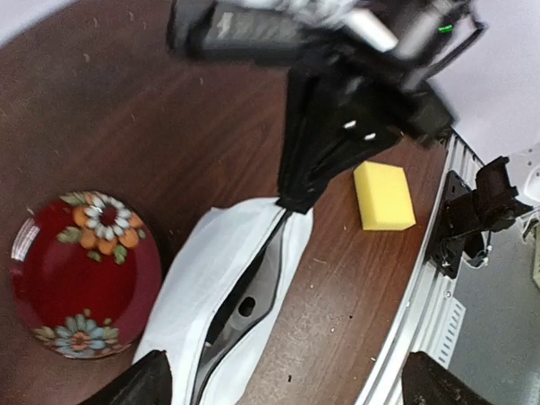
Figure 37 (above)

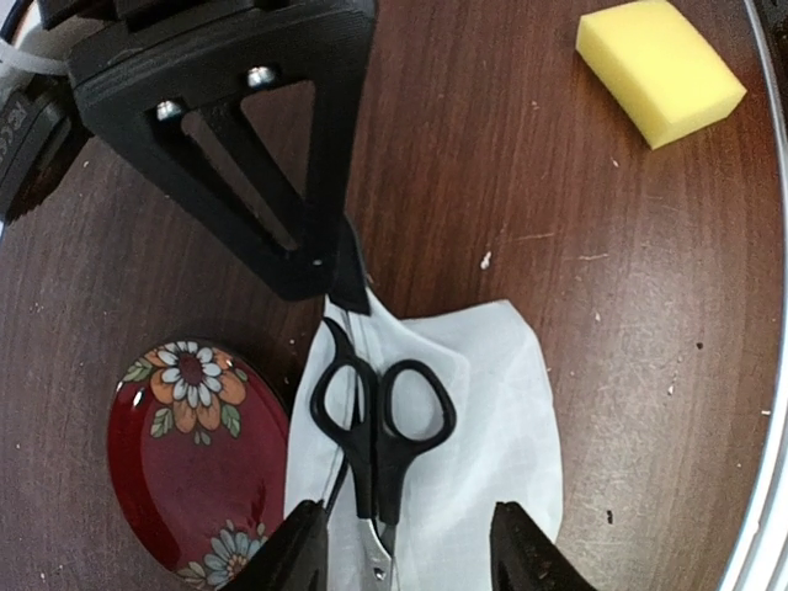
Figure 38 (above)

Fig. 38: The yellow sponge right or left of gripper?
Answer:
right
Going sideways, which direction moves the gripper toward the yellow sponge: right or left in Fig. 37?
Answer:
right
